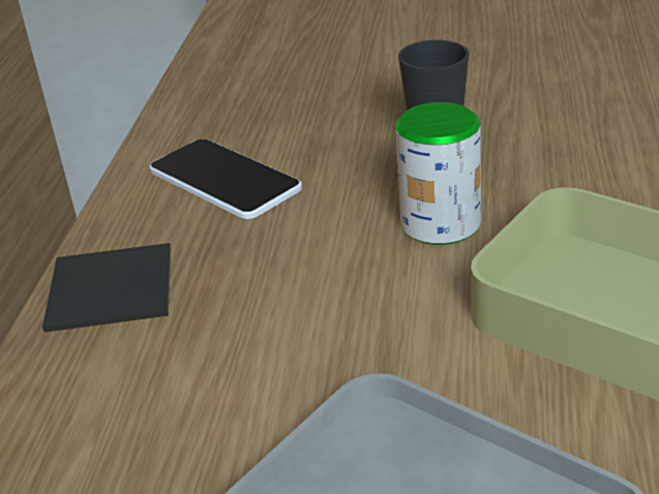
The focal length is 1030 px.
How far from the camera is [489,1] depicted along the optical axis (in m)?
1.394

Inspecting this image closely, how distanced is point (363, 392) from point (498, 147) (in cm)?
39.9

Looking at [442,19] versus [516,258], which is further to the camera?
[442,19]

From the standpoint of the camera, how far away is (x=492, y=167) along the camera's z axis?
3.373 ft

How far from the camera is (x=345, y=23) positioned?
1371mm

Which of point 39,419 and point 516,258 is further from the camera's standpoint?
point 516,258

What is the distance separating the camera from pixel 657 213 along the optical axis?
846 mm

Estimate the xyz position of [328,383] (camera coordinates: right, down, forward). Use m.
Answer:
(-0.001, 0.105, 0.784)

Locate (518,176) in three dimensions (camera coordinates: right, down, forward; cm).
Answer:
(18.8, -7.0, 101.1)

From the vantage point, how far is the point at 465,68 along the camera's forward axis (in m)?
0.998

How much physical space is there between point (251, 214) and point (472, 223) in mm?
213

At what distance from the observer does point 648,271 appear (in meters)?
0.860

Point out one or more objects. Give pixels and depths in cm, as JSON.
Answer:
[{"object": "tile", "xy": [109, 287], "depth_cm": 90.3}, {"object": "can", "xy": [439, 173], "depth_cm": 87.7}, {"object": "bin", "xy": [657, 299], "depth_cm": 82.8}, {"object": "phone", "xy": [226, 178], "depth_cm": 103.9}]

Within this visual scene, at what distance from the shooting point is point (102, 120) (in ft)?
9.320

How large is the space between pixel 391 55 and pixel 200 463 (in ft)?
2.276

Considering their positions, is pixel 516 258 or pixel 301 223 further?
pixel 301 223

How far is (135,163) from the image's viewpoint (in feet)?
3.600

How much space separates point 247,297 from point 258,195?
153mm
